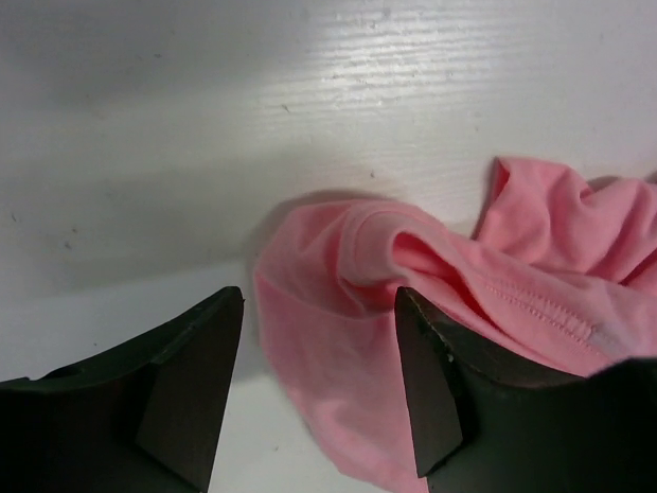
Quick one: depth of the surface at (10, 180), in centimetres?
about 14.3 cm
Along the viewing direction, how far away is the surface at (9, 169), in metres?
about 0.141 m
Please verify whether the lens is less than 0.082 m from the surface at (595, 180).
no
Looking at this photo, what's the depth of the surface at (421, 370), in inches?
about 4.2 in
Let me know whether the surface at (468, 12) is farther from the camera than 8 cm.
yes
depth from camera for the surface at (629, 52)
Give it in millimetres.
about 174 mm
